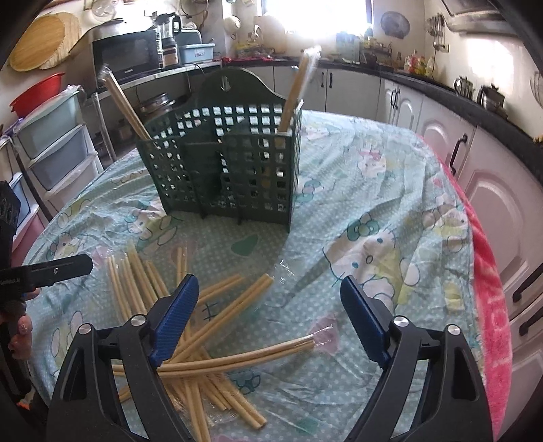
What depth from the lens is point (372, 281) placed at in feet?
0.561

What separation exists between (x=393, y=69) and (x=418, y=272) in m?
1.860

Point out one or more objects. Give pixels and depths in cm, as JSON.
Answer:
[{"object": "rack", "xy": [224, 163], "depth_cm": 19.3}]

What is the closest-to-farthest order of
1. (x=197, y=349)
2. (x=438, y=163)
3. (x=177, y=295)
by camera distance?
(x=177, y=295) → (x=197, y=349) → (x=438, y=163)

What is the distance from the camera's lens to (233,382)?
0.389 feet

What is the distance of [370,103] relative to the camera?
4.099 ft

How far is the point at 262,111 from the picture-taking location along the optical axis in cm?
20.9

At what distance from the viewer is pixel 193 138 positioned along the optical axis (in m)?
0.197

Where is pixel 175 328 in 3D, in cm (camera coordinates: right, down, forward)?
(-4.2, 4.7, 7.9)

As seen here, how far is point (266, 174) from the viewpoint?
0.188 meters

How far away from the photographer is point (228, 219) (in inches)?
9.60

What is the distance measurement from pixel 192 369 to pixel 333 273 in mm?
144

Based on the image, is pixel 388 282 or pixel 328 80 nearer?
pixel 388 282

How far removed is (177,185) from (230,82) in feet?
0.442

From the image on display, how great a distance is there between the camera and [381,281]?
17.0 cm

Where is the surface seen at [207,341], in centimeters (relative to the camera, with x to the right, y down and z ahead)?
(-4.9, 9.4, 14.2)

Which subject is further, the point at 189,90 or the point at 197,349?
the point at 189,90

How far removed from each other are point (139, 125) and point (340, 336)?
11.00 inches
